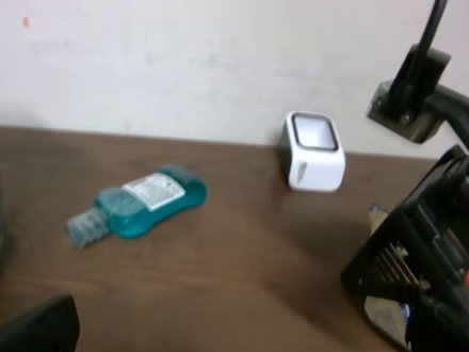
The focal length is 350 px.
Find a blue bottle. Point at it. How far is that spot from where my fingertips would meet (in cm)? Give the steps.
Where the fingertips would meet: pixel (238, 315), depth ~ 9.5 cm
Blue bottle: pixel (133, 206), depth ~ 40.0 cm
Forward = object depth - fingertip depth = 40.0 - 9.5 = 30.5 cm
Right of the fingertips ~ -12.4 cm
Down from the fingertips ~ -1.8 cm
Straight-line distance = sqrt(forward**2 + right**2 + down**2) = sqrt(30.5**2 + (-12.4)**2 + (-1.8)**2) = 33.0 cm
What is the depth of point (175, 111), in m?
0.61
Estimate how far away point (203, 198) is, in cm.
47.1
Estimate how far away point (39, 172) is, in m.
0.48
